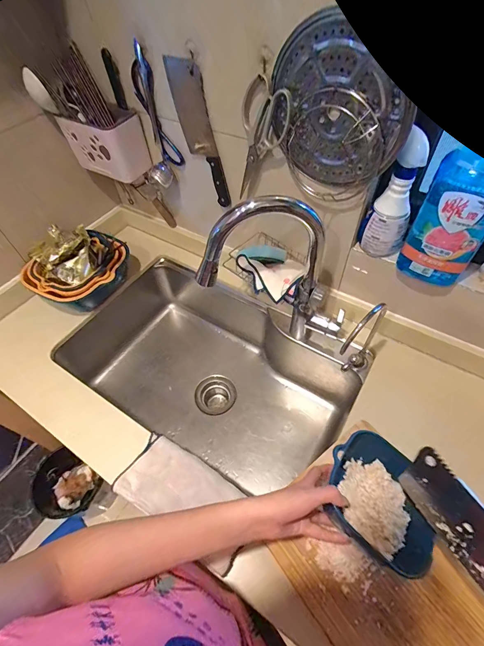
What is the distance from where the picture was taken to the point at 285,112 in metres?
0.528

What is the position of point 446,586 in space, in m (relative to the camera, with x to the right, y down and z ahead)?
(0.294, 0.378, 0.452)

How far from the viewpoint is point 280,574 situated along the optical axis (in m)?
0.484

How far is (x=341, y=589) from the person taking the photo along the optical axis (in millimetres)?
458

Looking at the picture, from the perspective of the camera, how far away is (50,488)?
1.235m

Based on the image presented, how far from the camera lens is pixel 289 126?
538 millimetres

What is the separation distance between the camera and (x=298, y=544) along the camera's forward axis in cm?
49.4

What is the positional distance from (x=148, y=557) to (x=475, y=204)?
61.5cm

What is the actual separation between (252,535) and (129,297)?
730 mm

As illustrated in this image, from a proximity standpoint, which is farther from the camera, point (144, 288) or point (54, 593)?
point (144, 288)

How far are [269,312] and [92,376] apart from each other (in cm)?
54.4

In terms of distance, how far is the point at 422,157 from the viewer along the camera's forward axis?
0.492 meters

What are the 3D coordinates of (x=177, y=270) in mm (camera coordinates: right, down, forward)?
(-209, -168, 1017)

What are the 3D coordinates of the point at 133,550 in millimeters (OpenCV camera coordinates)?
(-117, 245, 341)

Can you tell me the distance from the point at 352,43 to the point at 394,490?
0.627m

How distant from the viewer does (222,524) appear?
1.198 ft

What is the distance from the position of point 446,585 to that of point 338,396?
1.359ft

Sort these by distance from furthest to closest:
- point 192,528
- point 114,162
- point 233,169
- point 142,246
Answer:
1. point 142,246
2. point 114,162
3. point 233,169
4. point 192,528

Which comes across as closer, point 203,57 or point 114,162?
point 203,57

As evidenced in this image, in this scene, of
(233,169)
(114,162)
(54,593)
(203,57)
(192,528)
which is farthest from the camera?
(114,162)

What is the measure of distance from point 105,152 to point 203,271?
1.493 feet

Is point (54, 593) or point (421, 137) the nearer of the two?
point (54, 593)

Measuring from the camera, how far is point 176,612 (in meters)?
0.289
